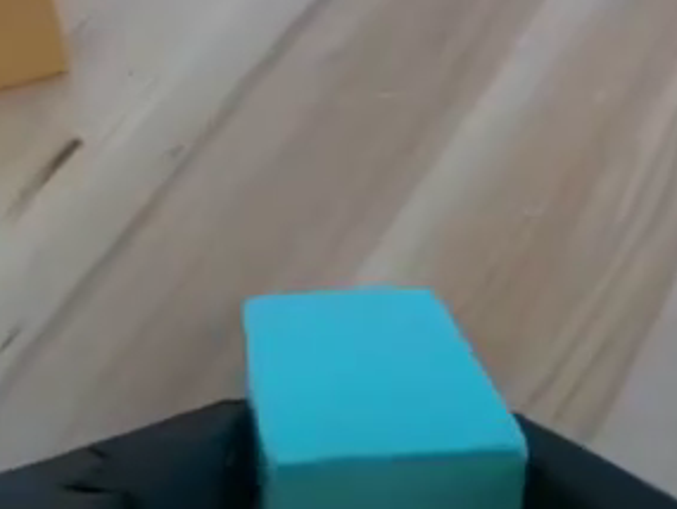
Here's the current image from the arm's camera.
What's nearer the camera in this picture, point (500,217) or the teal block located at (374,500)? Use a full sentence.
Depth-wise, of point (500,217) and the teal block located at (374,500), the nearer is the teal block located at (374,500).
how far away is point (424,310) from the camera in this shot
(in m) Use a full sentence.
From the viewpoint of this photo, point (424,310) is 0.111 meters away.
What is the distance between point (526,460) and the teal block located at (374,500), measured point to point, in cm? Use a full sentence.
Measured point to point, point (526,460) and the teal block located at (374,500) are 1.8 centimeters apart.
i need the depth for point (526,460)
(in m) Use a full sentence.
Point (526,460) has a depth from the camera of 0.086 meters.
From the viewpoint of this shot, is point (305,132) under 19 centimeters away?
yes
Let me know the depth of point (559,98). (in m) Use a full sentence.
From where the picture was taken, point (559,98) is about 0.141 meters away.
